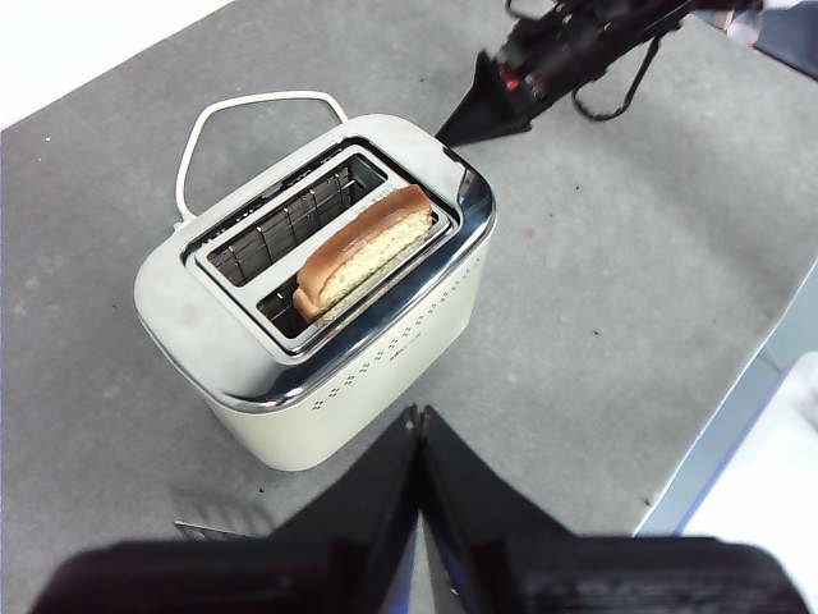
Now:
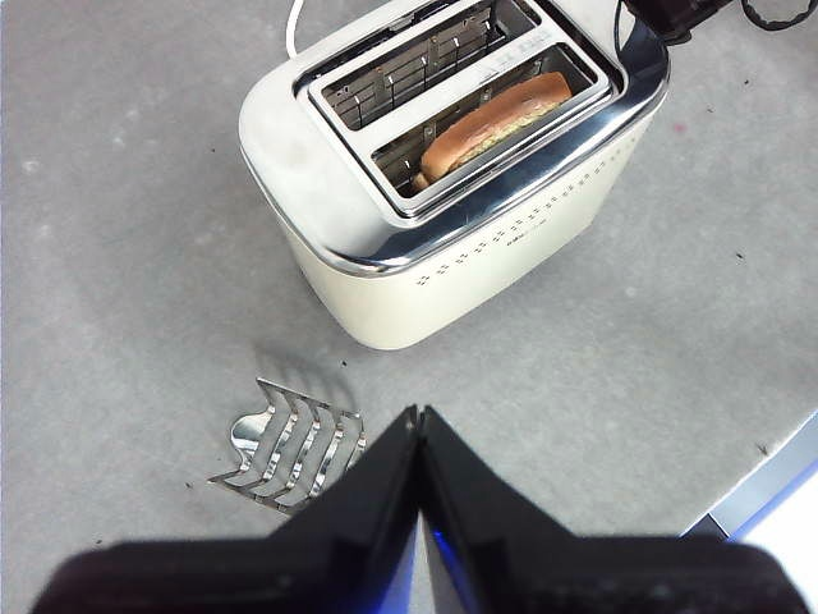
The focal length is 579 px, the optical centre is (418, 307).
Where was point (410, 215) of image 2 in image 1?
[297, 352]
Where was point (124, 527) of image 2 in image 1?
out of view
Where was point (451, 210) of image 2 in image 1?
[332, 342]
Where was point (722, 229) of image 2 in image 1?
[578, 312]
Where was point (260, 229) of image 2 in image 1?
[166, 374]
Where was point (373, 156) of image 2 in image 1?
[258, 306]
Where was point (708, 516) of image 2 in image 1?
hidden
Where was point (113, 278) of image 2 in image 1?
[21, 444]
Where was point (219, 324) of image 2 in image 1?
[133, 473]
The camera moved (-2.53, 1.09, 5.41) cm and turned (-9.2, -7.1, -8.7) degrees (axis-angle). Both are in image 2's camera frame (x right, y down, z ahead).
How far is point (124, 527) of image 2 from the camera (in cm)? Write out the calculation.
Same point in image 1: out of view, so can't triangulate
Depth by eye ≈ 42.8 cm
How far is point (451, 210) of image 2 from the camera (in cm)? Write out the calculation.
Same point in image 1: (332, 342)
Lens distortion: small
Without the rotation = (332, 342) rotated by (9.2, 7.1, 8.7) degrees = (407, 241)
Disparity in x = 407 - 451 = -44 px
Pixels from centre = 407 - 418 = -11 px
Depth = (focal length · move right - pixels from centre · move ahead) / disparity = (579 · (-2.53) - (-11) · 5.41) / (-44) = (-1464.87 - (-59.51)) / (-44) = -1405.36 / (-44) = 31.9 cm
